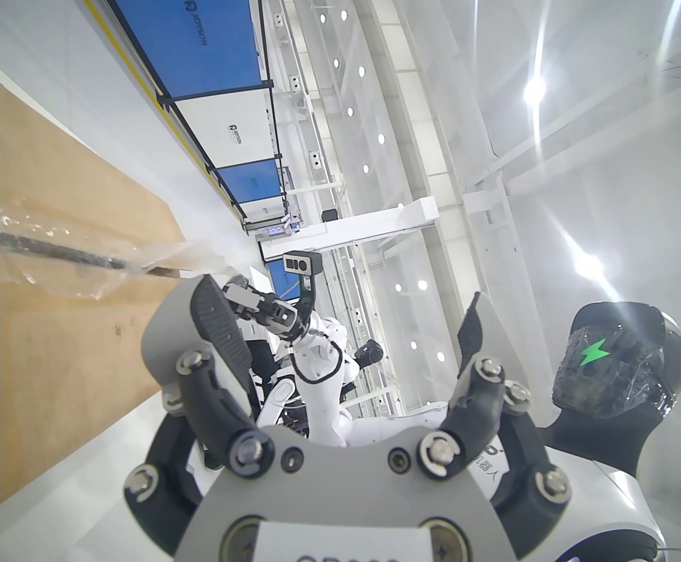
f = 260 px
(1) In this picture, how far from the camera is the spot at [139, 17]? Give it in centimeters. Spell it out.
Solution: one hundred seventy centimetres
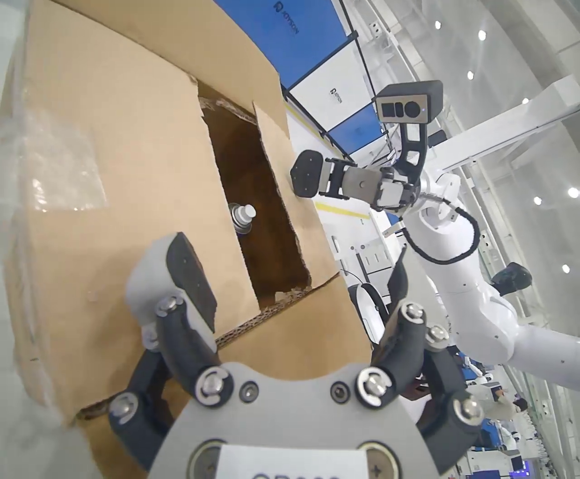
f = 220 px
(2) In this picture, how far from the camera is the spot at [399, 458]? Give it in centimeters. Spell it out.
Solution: five centimetres
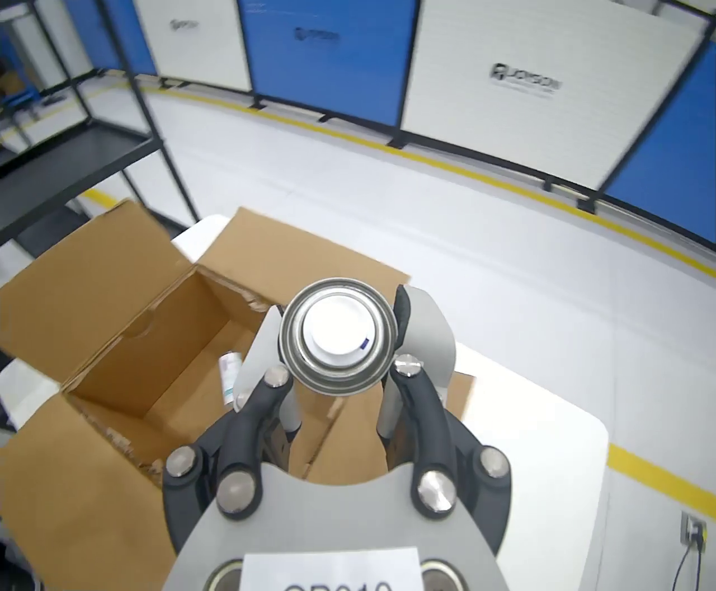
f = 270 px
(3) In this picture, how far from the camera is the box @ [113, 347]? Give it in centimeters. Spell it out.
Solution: thirty-four centimetres
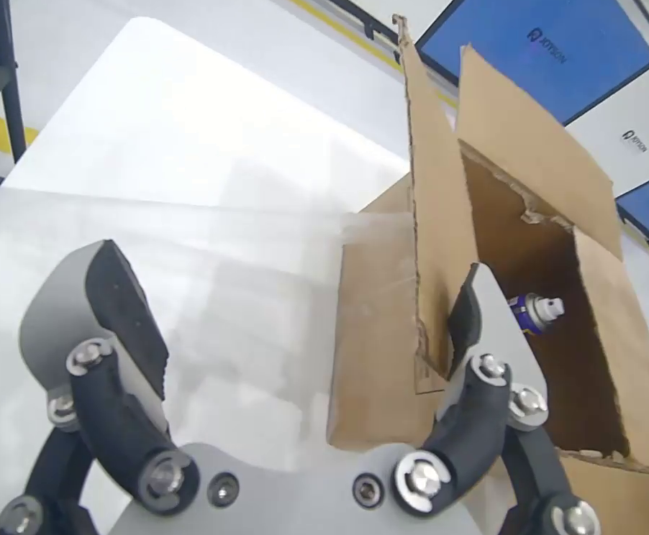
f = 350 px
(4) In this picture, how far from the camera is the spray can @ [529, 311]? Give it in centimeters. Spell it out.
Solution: thirty-seven centimetres
